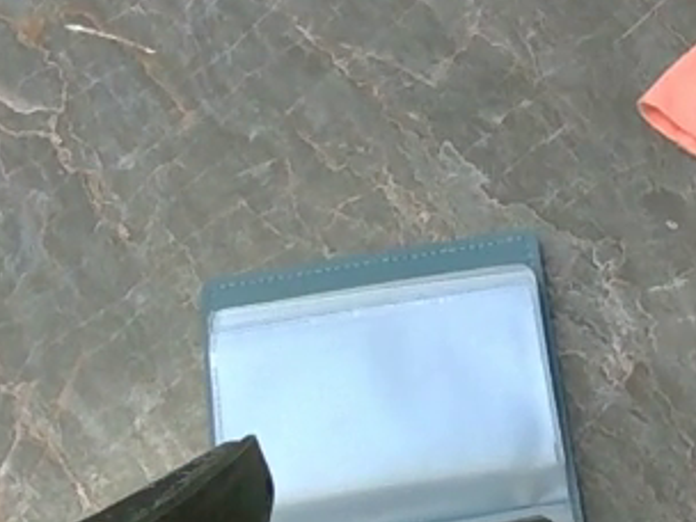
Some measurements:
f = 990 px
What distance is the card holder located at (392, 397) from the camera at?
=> 28.1 cm
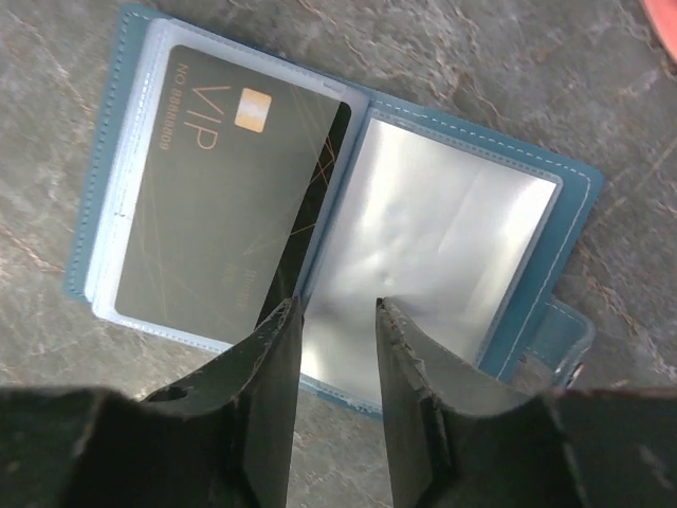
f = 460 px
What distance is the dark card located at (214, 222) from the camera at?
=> 14.4 cm
